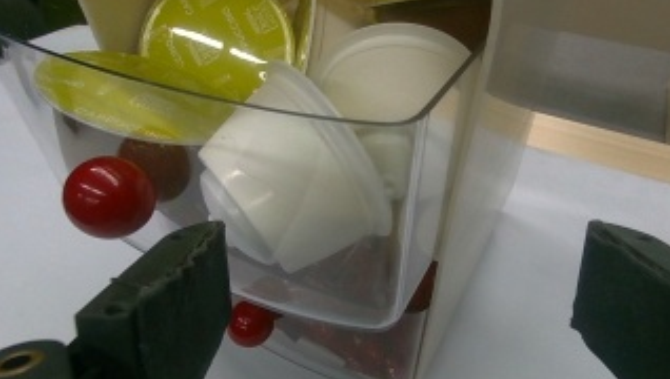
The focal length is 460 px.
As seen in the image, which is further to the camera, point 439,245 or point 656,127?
point 656,127

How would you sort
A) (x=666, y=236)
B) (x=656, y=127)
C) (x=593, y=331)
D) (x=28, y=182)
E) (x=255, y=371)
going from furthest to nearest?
1. (x=656, y=127)
2. (x=28, y=182)
3. (x=666, y=236)
4. (x=255, y=371)
5. (x=593, y=331)

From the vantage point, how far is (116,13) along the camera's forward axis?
14.9 cm

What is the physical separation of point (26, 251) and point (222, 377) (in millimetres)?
153

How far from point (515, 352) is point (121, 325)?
0.203m

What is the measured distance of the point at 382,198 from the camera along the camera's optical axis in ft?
0.279

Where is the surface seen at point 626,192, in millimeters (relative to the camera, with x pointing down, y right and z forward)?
(2, 203, 307)

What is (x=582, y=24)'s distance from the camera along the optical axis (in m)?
1.414

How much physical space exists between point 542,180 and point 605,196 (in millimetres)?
43

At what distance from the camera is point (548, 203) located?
299mm

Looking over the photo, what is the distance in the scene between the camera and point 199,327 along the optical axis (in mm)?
80

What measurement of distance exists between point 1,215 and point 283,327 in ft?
0.755

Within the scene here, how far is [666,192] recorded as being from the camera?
306 mm

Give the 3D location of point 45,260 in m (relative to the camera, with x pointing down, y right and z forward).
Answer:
(0.041, -0.167, 0.271)

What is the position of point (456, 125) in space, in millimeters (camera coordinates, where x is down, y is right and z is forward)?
(-13, 25, 94)

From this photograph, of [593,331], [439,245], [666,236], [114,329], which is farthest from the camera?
[666,236]

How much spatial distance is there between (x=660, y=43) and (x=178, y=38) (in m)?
1.627

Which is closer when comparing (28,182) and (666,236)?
(666,236)

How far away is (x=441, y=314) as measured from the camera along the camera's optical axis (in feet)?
0.549

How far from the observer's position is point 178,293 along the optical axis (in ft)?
0.242

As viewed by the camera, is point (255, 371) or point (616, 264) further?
point (255, 371)

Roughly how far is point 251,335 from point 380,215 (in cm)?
9.9

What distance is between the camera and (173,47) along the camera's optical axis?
0.156 metres
